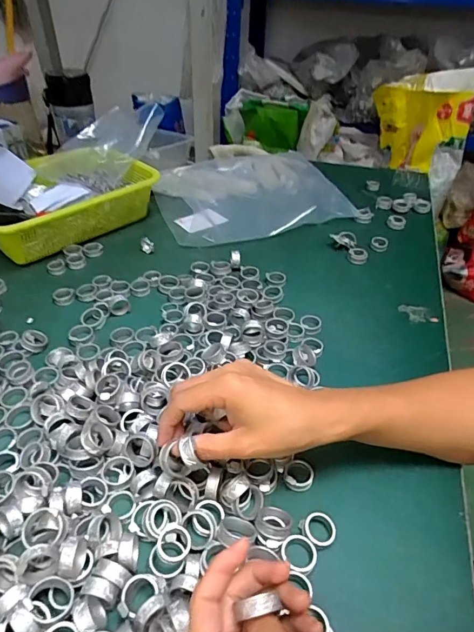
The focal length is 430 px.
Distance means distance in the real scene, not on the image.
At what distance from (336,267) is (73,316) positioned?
1.150ft

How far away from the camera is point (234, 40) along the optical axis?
193.2 cm

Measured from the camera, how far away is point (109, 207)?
0.651m

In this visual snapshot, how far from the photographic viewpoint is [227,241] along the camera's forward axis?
2.089 feet

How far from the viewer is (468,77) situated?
1391 mm

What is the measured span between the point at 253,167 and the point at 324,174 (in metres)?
0.132

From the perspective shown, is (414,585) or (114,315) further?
(114,315)

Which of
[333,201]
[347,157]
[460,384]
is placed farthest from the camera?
[347,157]

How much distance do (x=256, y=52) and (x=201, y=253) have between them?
5.979ft

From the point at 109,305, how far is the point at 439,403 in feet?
1.187

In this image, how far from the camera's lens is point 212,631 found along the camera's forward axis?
21.8 centimetres

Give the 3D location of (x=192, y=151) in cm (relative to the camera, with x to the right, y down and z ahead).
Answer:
(-9.3, -33.9, 88.5)

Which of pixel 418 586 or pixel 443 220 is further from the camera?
pixel 443 220

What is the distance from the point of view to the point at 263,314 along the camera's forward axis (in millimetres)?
497

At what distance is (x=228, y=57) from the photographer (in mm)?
1972

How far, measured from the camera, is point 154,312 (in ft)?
1.701

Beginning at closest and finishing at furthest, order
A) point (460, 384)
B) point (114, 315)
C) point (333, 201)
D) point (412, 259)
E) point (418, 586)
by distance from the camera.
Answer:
point (418, 586)
point (460, 384)
point (114, 315)
point (412, 259)
point (333, 201)

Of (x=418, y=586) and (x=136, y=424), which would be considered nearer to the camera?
(x=418, y=586)

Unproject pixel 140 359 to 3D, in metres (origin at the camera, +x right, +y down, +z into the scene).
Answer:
(-0.096, 0.043, 0.423)

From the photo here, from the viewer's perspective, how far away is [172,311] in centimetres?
50.1

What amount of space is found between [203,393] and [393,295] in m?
0.338

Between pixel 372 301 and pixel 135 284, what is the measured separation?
29.8 centimetres

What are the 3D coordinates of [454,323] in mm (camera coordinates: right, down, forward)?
(855, 28, 1684)
